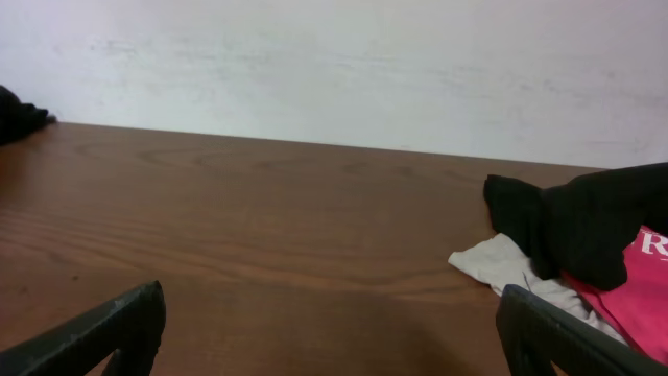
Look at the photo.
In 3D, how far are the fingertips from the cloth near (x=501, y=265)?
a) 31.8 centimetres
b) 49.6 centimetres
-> a
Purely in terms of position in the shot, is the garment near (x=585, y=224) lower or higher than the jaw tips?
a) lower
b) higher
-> b
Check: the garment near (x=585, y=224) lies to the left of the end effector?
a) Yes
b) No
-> b
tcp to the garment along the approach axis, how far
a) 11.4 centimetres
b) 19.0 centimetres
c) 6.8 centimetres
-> b
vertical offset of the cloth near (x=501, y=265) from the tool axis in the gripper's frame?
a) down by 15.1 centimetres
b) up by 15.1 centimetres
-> a
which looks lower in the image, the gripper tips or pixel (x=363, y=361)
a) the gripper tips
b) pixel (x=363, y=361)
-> b
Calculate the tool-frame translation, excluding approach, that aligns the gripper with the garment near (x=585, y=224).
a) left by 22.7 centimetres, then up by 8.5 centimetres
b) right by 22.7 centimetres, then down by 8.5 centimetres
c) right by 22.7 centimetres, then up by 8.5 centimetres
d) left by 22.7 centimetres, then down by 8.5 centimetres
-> b
